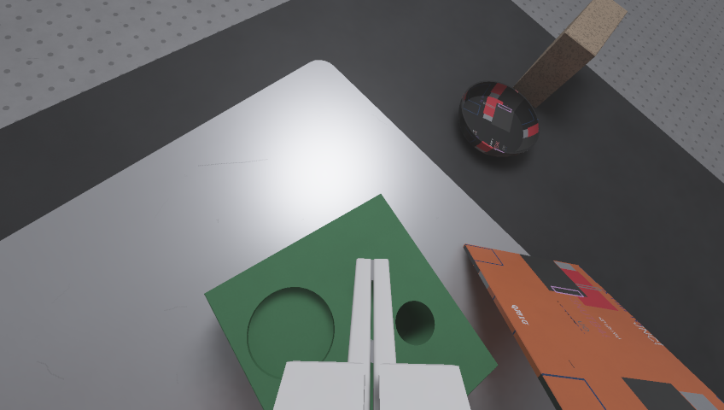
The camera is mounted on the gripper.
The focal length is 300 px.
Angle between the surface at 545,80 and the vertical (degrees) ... 0
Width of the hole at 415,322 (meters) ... 0.025
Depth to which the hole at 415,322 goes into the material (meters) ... 0.042
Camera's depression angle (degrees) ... 67
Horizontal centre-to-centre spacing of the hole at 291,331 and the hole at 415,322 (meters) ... 0.071
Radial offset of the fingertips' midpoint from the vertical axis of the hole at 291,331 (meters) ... 0.033
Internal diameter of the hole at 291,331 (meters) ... 0.047
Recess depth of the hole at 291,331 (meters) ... 0.006
